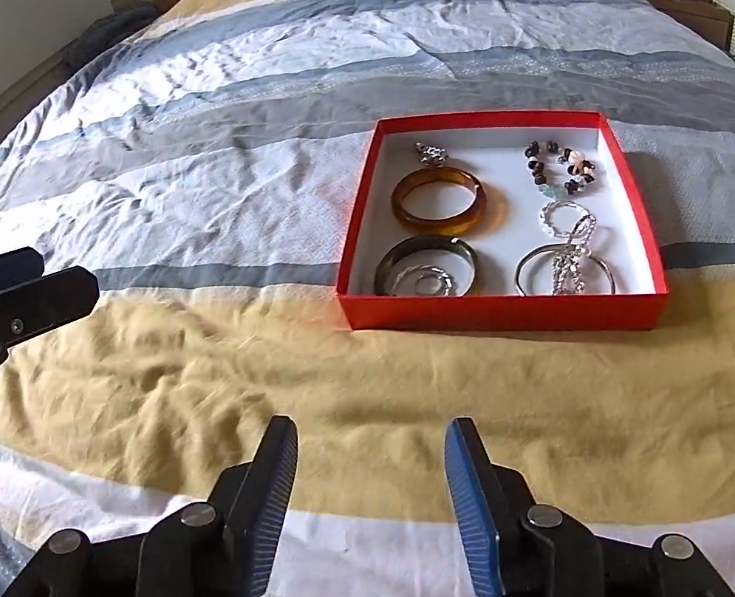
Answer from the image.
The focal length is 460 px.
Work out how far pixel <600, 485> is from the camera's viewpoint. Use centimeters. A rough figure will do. 20 cm
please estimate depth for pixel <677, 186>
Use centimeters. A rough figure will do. 32 cm
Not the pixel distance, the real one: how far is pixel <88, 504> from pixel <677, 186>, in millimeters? 515 mm
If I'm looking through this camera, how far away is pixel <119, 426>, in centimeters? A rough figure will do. 28 cm
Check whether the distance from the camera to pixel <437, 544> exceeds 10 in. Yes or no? no
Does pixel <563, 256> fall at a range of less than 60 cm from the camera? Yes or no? yes
